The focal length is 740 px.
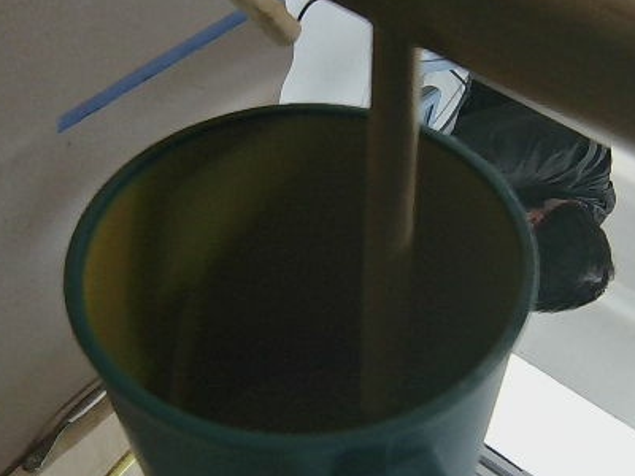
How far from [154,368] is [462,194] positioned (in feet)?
0.23

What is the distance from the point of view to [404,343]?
14.7 cm

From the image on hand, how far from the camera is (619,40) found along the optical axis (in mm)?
105

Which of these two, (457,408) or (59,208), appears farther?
(59,208)

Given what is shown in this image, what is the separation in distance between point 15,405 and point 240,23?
0.29 meters

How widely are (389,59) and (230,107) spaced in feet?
1.38

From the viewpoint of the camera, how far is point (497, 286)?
0.13 meters

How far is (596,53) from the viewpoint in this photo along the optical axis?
107 mm

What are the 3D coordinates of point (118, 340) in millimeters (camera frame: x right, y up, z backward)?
(-35, -18, -133)

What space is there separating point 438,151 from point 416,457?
0.201 feet

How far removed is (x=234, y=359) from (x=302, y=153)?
0.182 ft

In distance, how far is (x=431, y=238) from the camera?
15.1 centimetres

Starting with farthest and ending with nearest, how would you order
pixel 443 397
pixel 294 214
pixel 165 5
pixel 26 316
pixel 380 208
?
pixel 26 316 → pixel 165 5 → pixel 294 214 → pixel 380 208 → pixel 443 397

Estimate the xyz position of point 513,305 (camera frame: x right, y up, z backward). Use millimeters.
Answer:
(32, -11, -118)

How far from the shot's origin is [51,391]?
53.3cm

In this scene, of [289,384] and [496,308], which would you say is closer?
[496,308]

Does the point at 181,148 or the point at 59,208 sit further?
the point at 59,208

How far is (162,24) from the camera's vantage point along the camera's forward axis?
43.0 cm

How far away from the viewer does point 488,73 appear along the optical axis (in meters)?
0.12

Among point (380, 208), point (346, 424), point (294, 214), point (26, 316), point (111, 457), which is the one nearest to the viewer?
point (380, 208)

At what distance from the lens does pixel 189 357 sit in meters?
0.16

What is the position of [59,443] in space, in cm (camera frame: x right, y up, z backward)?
(-19.2, -15.3, -56.2)

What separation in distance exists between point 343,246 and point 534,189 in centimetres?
129.2
